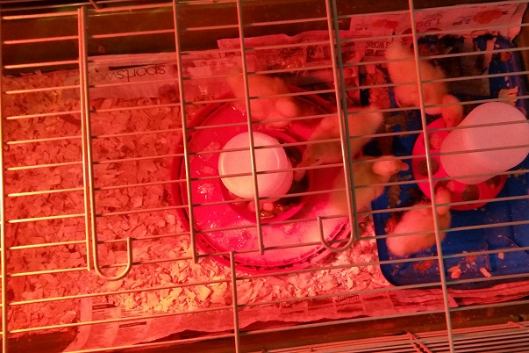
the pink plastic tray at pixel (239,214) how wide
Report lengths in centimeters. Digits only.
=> 24.8
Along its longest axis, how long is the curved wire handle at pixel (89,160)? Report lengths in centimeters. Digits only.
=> 26.9
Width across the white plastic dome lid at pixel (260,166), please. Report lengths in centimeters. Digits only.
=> 9.2
